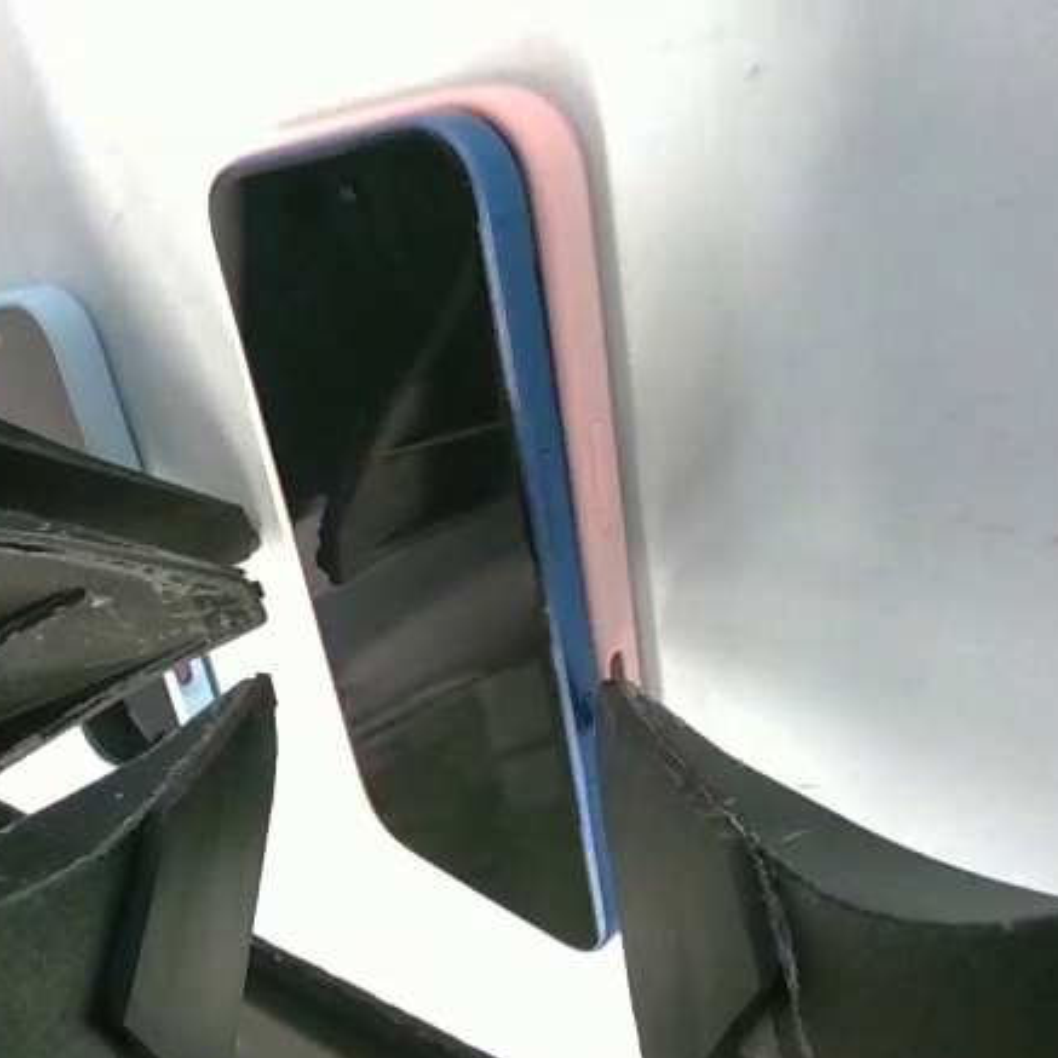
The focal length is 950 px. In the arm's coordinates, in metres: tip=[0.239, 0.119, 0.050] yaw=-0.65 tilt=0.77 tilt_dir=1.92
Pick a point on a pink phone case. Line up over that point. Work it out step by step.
Pink phone case: at (533, 127)
Going straight down, the gripper lands at: (505, 646)
Offset right in the picture ≈ -0.004 m
Offset up in the picture ≈ 0.080 m
Picture right, in the arm's axes = (cos(yaw), sin(yaw)) = (cos(-0.65), sin(-0.65)) = (0.796, -0.605)
Picture up, in the arm's axes = (-sin(yaw), cos(yaw)) = (0.605, 0.796)
Move = offset right × picture right + offset up × picture up = -0.004 × (0.796, -0.605) + 0.080 × (0.605, 0.796) = (0.045, 0.066) m
New position = tip + move = (0.239, 0.119) + (0.045, 0.066) = (0.284, 0.185) m
Length of the move = √(0.045² + 0.066²) = 0.080 m
Lined up to begin with (within 0.02 m)? 0.080 ≥ 0.02, so no
